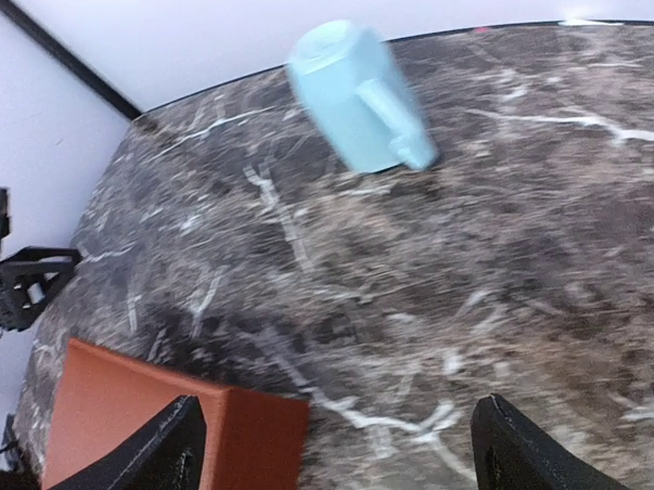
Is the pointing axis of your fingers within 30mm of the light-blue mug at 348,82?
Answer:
no
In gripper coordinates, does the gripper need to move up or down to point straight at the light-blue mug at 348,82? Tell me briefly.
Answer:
The gripper should go up.
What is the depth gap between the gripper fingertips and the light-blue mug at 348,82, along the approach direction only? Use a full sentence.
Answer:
Along where the gripper points, the separation between its tips and the light-blue mug at 348,82 is 192mm.
